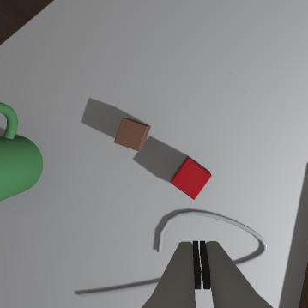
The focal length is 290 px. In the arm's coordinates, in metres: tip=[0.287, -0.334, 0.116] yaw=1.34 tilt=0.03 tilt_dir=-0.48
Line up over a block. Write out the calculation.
Block: at (190, 178)
Spot straight below the gripper: (193, 176)
Gap right in the image ≈ -0.003 m
Gap up in the image ≈ -0.002 m
Image right, in the arm's axes = (cos(yaw), sin(yaw)) = (cos(1.34), sin(1.34)) = (0.229, 0.973)
Image up, in the arm's axes = (-sin(yaw), cos(yaw)) = (-0.973, 0.229)
Move = gap right · image right + gap up · image up = -0.003 · (0.229, 0.973) + (-0.002) · (-0.973, 0.229) = (0.001, -0.003) m
New position = tip + move = (0.287, -0.334) + (0.001, -0.003) = (0.288, -0.337) m
Length of the move = √(0.001² + (-0.003)²) = 0.003 m
Lined up before the move (within 0.02 m)? 0.003 < 0.02, so yes
